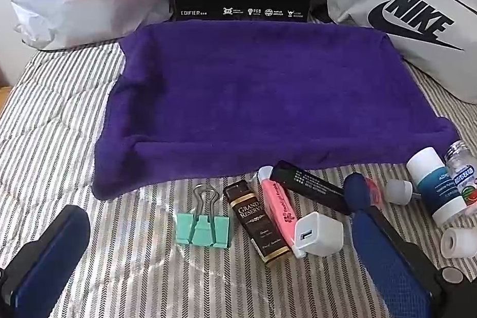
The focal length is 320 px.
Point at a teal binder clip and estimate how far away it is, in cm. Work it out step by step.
Pixel: (207, 230)
Edges: (175, 216), (228, 216)
Size in pixels = 228 − 175 = 53 px
Actual size ≈ 4.3 cm
Distance from the camera = focal length × actual size ÷ size in pixels = 320 × 4.3 ÷ 53 = 26.0 cm
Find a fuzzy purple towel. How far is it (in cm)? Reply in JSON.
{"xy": [205, 98], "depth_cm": 34.7}
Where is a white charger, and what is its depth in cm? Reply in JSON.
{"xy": [318, 235], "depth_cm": 20.8}
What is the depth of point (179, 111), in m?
0.333
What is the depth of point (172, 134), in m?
0.311
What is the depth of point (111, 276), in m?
0.215
